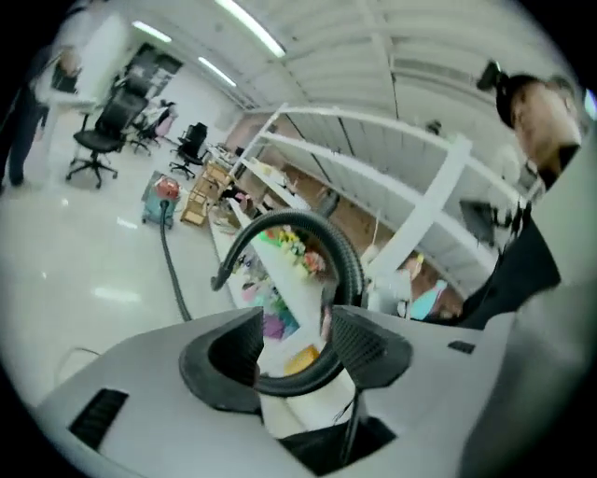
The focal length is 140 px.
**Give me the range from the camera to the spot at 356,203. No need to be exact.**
It's about 138 cm away.

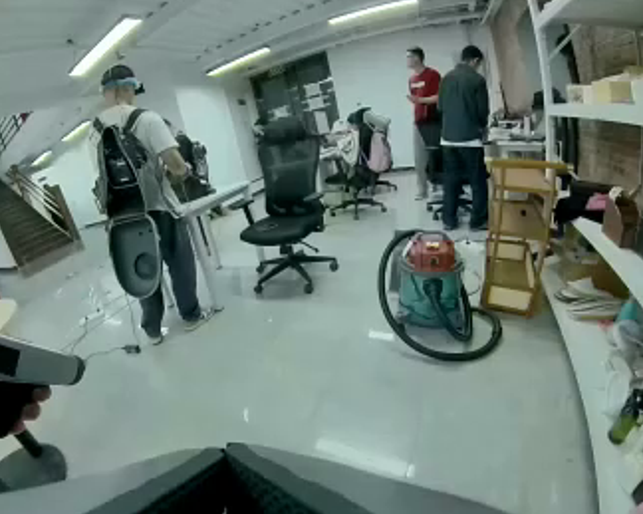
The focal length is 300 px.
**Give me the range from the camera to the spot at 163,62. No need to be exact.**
It's about 419 cm away.

